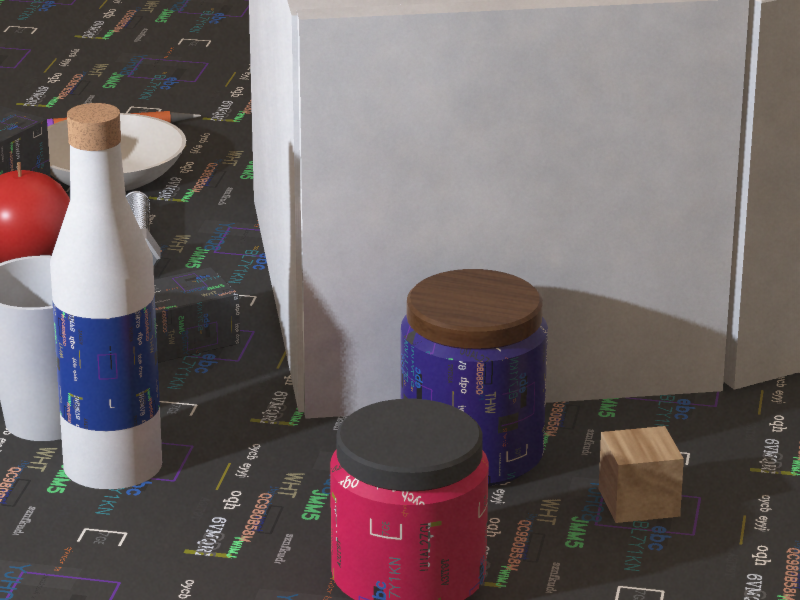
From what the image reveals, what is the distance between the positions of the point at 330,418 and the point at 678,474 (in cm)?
23.9

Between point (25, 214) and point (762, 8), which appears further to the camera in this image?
point (25, 214)

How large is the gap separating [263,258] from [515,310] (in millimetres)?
354

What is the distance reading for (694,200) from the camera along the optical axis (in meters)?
1.572

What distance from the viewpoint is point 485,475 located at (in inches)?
54.91

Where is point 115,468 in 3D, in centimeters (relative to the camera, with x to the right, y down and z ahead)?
(-17.0, 10.1, 151.9)

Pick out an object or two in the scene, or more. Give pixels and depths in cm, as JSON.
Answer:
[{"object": "block", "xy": [640, 474], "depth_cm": 148.1}]

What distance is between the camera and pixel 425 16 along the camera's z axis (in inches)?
58.77

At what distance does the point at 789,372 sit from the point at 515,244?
214 millimetres

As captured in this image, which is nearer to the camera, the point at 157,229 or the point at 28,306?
the point at 28,306

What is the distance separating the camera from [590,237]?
5.161 feet

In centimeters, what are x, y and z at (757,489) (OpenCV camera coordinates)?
(21.4, 11.4, 152.7)

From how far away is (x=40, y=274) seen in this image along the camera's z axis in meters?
1.590

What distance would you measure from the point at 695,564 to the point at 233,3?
0.976m

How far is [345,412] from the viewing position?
1.605 metres

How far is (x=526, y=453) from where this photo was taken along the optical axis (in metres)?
1.526

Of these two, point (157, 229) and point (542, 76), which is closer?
point (542, 76)

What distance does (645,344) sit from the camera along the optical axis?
1.613m
